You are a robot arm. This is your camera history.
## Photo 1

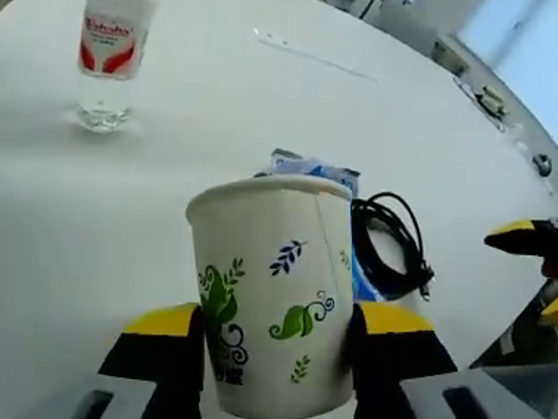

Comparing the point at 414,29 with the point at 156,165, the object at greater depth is the point at 414,29.
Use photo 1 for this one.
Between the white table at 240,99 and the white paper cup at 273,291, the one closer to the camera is the white paper cup.
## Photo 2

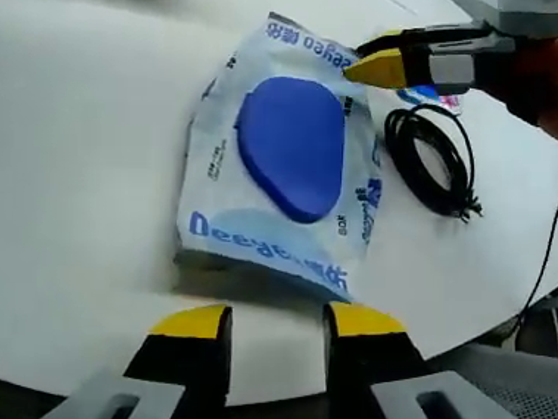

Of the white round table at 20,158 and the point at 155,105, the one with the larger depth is the point at 155,105.
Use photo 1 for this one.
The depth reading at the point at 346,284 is 10.2 cm.
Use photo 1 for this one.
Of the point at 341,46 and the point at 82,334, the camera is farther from the point at 341,46.
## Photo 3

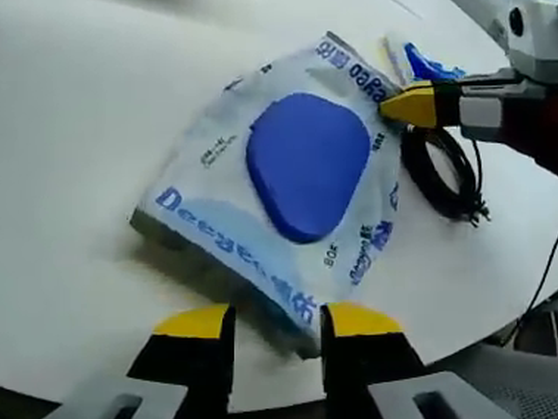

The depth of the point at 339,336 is 9.1 cm.
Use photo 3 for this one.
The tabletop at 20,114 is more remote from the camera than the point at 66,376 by 2.4 cm.
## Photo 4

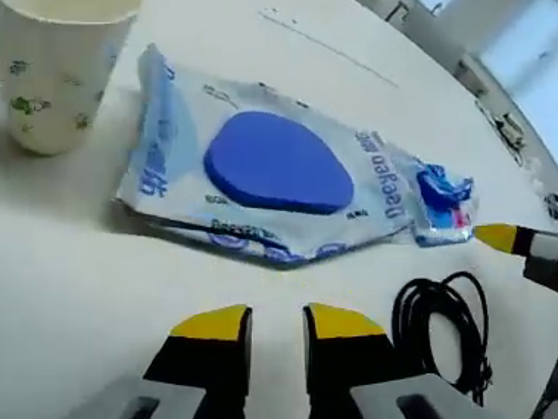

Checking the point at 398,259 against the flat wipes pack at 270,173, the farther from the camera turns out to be the point at 398,259.
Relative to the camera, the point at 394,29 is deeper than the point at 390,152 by 66.7 cm.
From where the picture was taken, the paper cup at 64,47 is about 7.4 cm away.
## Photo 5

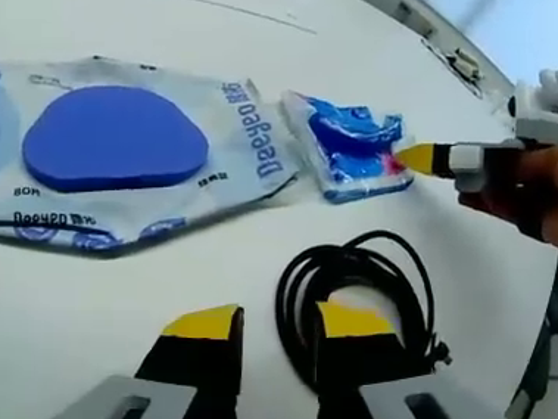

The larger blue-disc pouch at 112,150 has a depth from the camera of 14.5 cm.
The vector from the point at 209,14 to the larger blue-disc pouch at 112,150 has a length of 25.7 cm.
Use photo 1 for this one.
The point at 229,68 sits 38.6 cm from the camera.
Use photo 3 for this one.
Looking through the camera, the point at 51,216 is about 11.3 cm away.
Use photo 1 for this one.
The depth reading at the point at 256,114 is 35.1 cm.
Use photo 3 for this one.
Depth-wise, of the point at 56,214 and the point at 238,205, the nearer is the point at 56,214.
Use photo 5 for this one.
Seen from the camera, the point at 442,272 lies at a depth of 24.3 cm.
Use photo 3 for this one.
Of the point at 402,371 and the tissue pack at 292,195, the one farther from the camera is the tissue pack at 292,195.
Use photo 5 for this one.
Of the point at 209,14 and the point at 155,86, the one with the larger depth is the point at 209,14.
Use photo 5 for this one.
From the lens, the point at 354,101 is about 34.3 cm away.
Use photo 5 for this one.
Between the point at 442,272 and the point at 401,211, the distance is 6.7 cm.
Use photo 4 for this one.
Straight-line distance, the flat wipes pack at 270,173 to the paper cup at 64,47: 13.1 cm.
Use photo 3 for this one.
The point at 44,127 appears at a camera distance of 12.2 cm.
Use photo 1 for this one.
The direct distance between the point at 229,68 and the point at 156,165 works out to 21.2 cm.
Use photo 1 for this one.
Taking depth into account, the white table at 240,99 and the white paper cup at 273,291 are 30.8 cm apart.
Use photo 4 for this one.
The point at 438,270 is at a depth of 24.9 cm.
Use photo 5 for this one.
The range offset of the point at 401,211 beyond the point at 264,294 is 10.3 cm.
